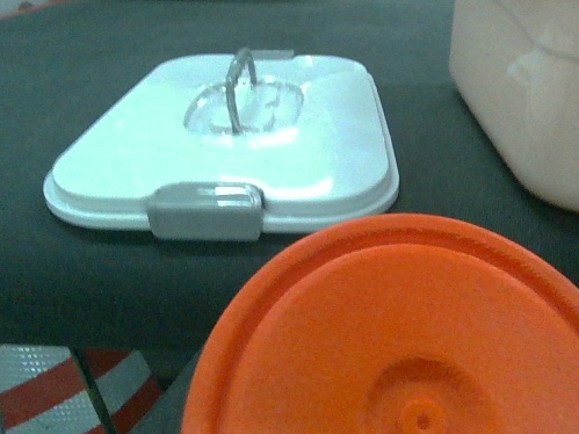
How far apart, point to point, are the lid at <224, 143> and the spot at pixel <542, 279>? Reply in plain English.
Approximately 12.5 in.

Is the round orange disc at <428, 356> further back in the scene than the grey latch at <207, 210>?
no

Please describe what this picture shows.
The picture shows a white lid with a grey latch and a wire handle on a dark surface, with a round orange object in the foreground, part of a pale beige object at the upper right, and a red-and-white striped area at the lower left.

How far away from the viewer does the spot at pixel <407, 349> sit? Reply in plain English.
Estimated at 2.9 in.

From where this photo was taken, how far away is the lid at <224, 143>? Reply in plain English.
Around 14.4 in.

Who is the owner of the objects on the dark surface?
The photo does not indicate who owns these objects.

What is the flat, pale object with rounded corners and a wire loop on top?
It appears to be a lid with a clip on its near edge.

